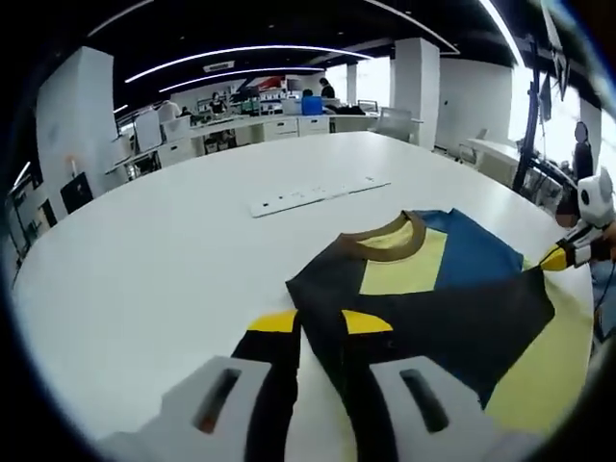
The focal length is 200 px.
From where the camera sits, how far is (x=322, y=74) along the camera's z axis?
571.5 centimetres

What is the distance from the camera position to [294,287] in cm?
18.7

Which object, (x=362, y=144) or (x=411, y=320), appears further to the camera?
(x=362, y=144)

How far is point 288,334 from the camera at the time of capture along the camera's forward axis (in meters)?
0.084

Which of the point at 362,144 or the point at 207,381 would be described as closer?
the point at 207,381

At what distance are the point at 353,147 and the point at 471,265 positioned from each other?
1.928 ft

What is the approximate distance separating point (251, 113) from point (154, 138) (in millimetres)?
3940

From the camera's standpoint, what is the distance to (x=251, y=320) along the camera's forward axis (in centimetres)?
16.7

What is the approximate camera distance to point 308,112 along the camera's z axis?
223.4 cm

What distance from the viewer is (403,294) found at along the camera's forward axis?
0.182m

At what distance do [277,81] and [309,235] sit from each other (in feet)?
23.320

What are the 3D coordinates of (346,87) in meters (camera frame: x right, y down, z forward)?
(0.993, -4.646, 5.540)

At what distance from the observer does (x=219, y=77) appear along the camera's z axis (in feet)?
15.114

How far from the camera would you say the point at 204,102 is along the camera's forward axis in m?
4.593

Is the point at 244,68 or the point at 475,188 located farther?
the point at 244,68

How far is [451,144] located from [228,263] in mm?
5369

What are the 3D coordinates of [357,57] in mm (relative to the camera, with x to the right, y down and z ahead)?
(1262, -5295, 4596)
